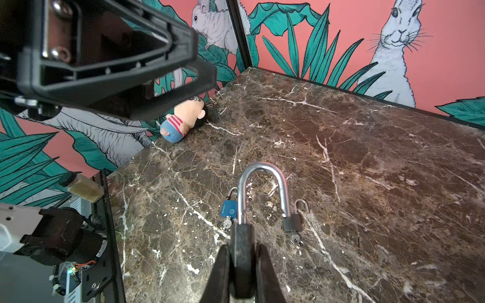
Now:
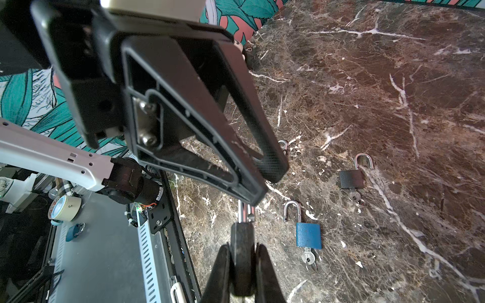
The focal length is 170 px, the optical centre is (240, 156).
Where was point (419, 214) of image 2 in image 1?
[344, 252]
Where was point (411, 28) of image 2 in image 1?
[327, 103]
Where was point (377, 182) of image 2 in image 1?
[312, 224]
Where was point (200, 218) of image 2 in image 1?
[147, 275]
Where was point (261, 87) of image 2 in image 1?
[220, 138]
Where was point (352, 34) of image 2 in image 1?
[290, 102]
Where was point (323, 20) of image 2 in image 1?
[269, 89]
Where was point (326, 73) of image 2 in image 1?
[271, 130]
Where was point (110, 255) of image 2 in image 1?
out of view
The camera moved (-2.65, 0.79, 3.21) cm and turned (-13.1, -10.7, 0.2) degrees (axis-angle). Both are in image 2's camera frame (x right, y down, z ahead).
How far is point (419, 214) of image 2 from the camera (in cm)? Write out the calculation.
Match in image 1: (344, 252)
Lens distortion: small, but non-square pixels can throw off triangulation
Depth ≈ 23.4 cm
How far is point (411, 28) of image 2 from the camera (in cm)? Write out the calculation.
Match in image 1: (327, 103)
Lens distortion: small, but non-square pixels can throw off triangulation
Depth ≈ 35.1 cm
